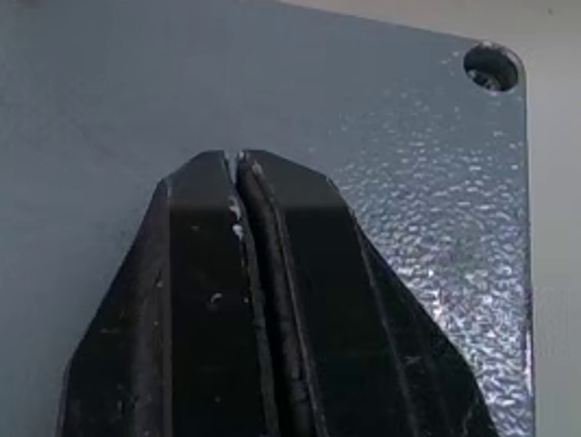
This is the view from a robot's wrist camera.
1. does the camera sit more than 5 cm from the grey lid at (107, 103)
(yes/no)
yes
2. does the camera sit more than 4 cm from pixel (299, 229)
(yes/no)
yes
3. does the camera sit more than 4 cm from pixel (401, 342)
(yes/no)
yes
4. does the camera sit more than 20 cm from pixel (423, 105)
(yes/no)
no
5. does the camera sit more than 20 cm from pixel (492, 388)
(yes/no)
no
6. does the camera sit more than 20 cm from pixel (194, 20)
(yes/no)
no
